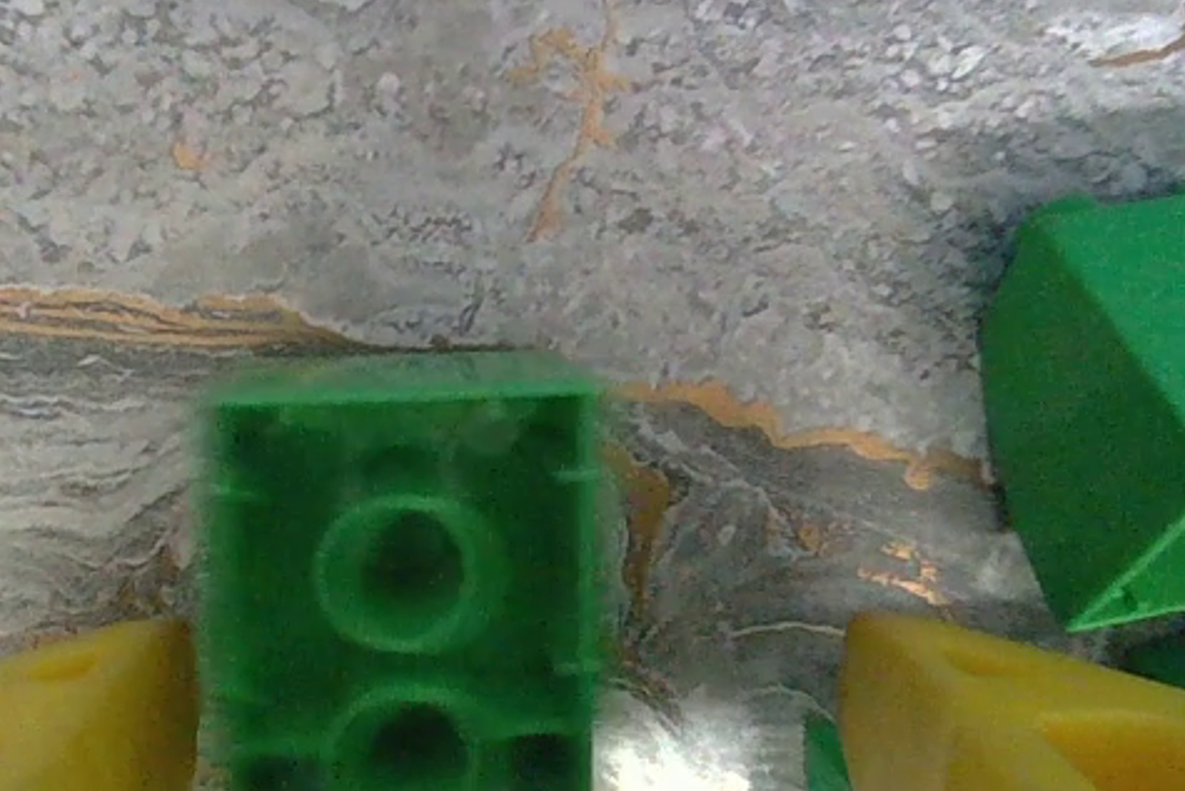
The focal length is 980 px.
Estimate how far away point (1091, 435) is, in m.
0.089
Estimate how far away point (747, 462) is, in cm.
10.3
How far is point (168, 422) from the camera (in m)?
0.098
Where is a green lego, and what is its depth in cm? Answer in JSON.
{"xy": [1133, 333], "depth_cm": 8.3}
